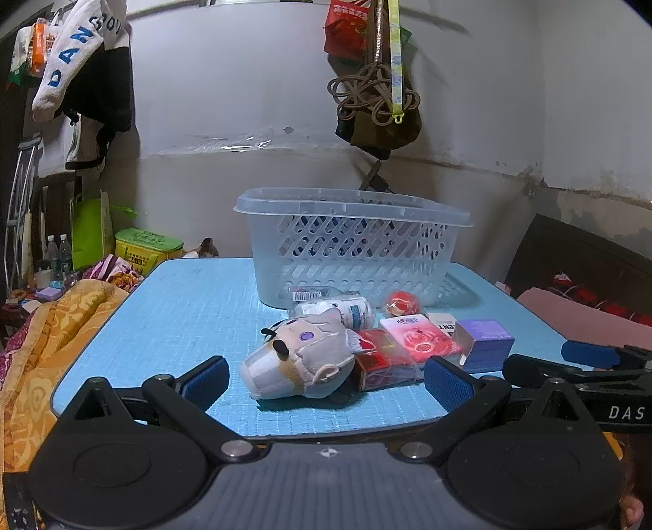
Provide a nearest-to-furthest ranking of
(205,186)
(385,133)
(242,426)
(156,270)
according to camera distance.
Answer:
(242,426) → (156,270) → (385,133) → (205,186)

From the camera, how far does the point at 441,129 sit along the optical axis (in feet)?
3.46

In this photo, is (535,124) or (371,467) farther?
(535,124)

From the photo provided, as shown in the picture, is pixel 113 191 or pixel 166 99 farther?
pixel 113 191

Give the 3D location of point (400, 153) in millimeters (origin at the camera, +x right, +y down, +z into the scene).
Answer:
(295, -529, 1085)

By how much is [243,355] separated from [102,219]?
1.03 m

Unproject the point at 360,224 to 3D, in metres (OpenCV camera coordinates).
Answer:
(0.037, -0.067, 0.310)

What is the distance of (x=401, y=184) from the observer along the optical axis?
1131mm

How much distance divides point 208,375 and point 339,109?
0.95 metres

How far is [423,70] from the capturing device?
950 millimetres

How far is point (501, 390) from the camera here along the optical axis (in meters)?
0.08

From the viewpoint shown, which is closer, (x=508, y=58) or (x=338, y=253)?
(x=338, y=253)

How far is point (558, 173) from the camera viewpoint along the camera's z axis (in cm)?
102.1

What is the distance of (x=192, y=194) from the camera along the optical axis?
107.0 centimetres

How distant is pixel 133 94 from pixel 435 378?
1.40 meters

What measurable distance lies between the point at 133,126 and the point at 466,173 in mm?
1412

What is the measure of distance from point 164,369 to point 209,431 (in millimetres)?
204

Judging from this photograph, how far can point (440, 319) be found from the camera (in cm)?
31.9

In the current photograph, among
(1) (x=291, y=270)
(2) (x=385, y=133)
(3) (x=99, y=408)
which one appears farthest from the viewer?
(2) (x=385, y=133)

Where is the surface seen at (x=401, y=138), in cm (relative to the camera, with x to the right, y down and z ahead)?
(24.4, -48.1, 87.0)

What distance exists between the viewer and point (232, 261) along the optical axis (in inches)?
19.71

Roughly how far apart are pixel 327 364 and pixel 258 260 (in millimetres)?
175

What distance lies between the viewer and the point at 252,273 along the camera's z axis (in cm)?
45.3
